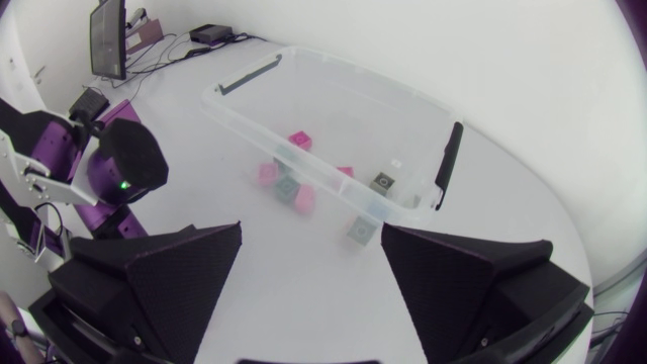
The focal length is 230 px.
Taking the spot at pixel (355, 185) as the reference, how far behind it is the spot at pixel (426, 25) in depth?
roughly 26.0cm

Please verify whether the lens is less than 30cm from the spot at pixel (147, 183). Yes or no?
yes

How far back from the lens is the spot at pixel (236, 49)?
roughly 76.3cm

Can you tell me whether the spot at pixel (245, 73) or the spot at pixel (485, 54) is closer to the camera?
the spot at pixel (245, 73)

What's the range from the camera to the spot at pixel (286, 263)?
roughly 29.8cm

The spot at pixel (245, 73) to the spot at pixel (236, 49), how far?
roughly 60.8cm

